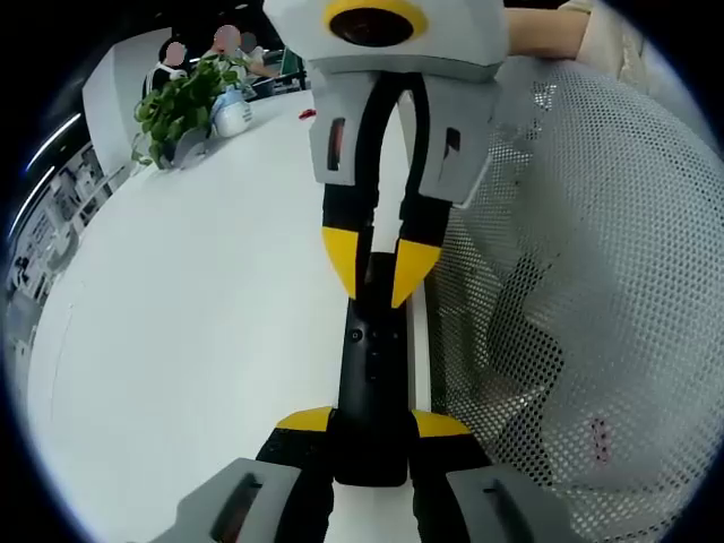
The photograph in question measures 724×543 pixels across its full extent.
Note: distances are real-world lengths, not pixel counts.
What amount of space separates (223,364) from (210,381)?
1.6cm

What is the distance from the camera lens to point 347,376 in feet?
0.421

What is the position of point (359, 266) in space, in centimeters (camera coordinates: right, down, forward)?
(-0.9, -1.4, 13.1)

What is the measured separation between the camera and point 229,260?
0.633 feet

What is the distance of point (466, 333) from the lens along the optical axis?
7.13 inches

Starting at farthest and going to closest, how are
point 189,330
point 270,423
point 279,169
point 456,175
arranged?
point 279,169 → point 189,330 → point 270,423 → point 456,175

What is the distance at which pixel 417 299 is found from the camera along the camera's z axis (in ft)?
0.552

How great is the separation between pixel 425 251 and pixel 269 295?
12.3cm

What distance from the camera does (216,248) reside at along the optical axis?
0.203m

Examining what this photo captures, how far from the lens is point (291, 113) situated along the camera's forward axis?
55.4cm

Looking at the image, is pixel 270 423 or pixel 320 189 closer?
pixel 270 423

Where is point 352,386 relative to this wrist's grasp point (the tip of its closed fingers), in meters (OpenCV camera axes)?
(-0.010, 0.002, 0.000)

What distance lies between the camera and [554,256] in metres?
0.153

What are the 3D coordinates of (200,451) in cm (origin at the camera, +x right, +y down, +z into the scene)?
(-11.6, 10.6, 9.9)

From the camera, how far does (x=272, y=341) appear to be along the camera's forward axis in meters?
0.150

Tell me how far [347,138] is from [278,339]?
0.130 m

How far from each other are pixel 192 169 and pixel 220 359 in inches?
18.99

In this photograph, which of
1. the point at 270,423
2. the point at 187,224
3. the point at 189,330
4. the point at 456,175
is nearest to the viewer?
the point at 456,175

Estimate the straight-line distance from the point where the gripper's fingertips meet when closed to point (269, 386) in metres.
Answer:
0.065

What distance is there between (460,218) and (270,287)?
19.2 centimetres

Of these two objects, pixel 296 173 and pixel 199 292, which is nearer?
pixel 199 292

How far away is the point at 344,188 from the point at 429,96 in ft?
0.198

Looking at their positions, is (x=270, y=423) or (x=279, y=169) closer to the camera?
(x=270, y=423)

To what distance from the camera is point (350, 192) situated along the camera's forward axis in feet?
0.357

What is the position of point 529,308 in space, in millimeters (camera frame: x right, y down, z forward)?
(124, 13, 163)

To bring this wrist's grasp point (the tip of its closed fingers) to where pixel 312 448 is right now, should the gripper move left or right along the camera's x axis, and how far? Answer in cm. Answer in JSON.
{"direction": "left", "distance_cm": 1.9}

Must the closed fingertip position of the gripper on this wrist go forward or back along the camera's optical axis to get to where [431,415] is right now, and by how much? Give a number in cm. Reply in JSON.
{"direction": "back", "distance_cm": 3.0}
